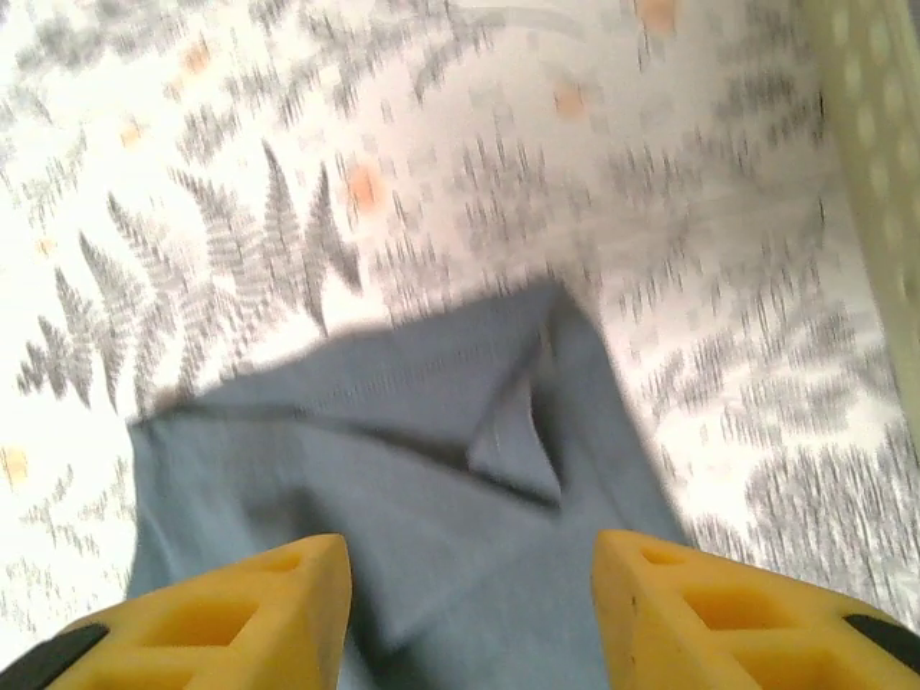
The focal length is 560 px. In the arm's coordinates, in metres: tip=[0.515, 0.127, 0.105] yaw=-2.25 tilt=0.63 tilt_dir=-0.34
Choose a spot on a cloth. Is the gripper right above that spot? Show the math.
Cloth: pixel (465, 442)
Going straight down, the gripper lands at: (532, 496)
Gap right in the image ≈ -0.022 m
Gap up in the image ≈ 0.017 m
Image right, in the arm's axes = (cos(yaw), sin(yaw)) = (cos(-2.25), sin(-2.25)) = (-0.628, -0.778)
Image up, in the arm's axes = (-sin(yaw), cos(yaw)) = (0.778, -0.628)
Move = gap right * image right + gap up * image up = -0.022 * (-0.628, -0.778) + 0.017 * (0.778, -0.628) = (0.027, 0.006) m
New position = tip + move = (0.515, 0.127) + (0.027, 0.006) = (0.542, 0.133) m
Length of the move = sqrt(0.027^2 + 0.006^2) = 0.028 m
Lined up (within 0.02 m)? 0.028 >= 0.02, so no
